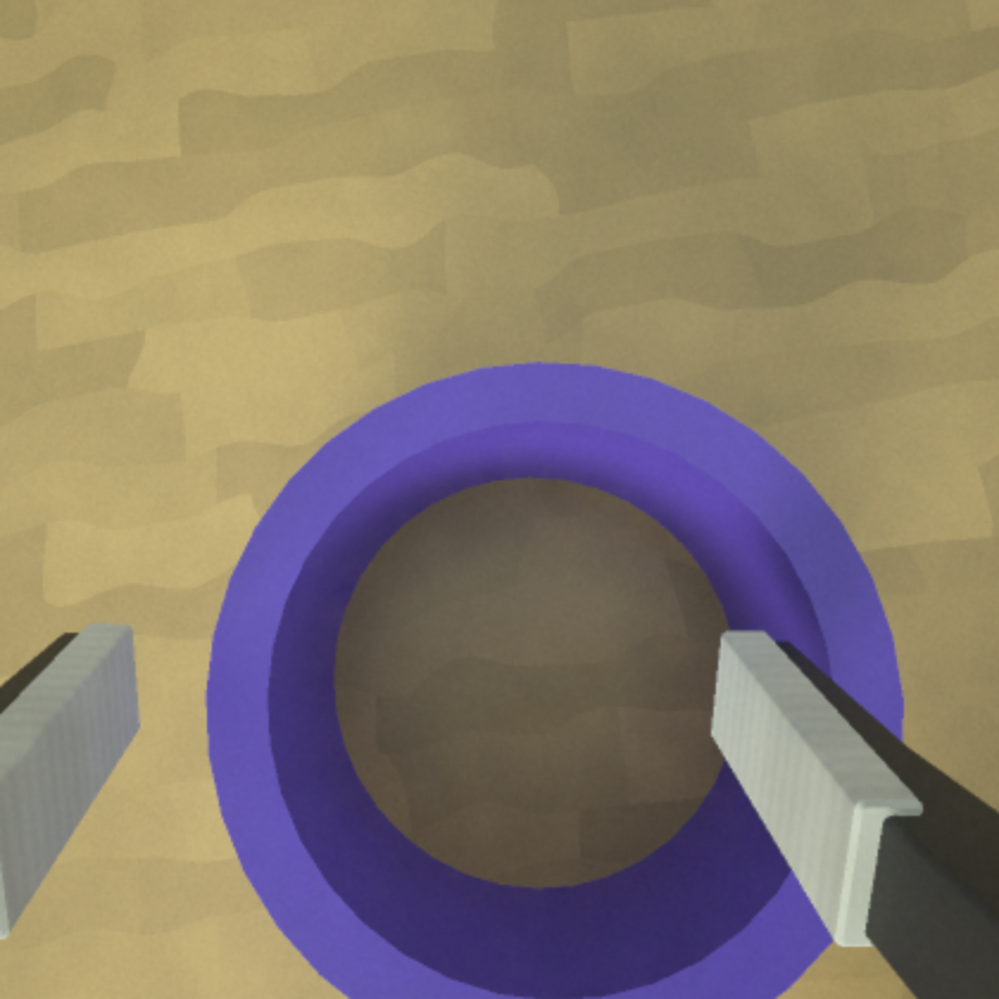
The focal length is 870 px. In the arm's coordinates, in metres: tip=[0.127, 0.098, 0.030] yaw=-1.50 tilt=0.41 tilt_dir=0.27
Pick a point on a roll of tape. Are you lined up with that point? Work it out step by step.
Roll of tape: pixel (453, 928)
Spot straight below the gripper: (450, 662)
Error right in the image ≈ 0.002 m
Error up in the image ≈ -0.038 m
Image right, in the arm's axes = (cos(yaw), sin(yaw)) = (cos(-1.50), sin(-1.50)) = (0.071, -0.997)
Image up, in the arm's axes = (-sin(yaw), cos(yaw)) = (0.997, 0.071)
Move = error right × image right + error up × image up = 0.002 × (0.071, -0.997) + (-0.038) × (0.997, 0.071) = (-0.038, -0.005) m
Goal = tip + move = (0.127, 0.098) + (-0.038, -0.005) = (0.089, 0.093) m
Length of the move = √((-0.038)² + (-0.005)²) = 0.038 m
Lined up (within 0.02 m)? 0.038 ≥ 0.02, so no
